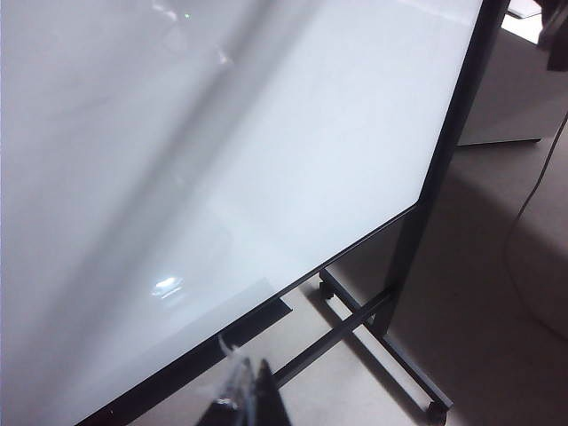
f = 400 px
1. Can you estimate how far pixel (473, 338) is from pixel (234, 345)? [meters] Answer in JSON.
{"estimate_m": 0.982}
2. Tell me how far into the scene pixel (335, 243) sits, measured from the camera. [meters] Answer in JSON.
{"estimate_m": 0.623}
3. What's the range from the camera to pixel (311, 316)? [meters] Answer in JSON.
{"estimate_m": 1.338}
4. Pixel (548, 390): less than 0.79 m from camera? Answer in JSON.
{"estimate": false}
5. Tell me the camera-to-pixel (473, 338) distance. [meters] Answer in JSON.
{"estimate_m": 1.272}
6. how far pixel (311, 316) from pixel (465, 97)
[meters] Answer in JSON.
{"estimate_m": 0.940}
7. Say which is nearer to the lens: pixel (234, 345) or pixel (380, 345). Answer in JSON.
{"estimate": "pixel (234, 345)"}
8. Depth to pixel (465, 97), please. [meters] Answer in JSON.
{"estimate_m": 0.564}
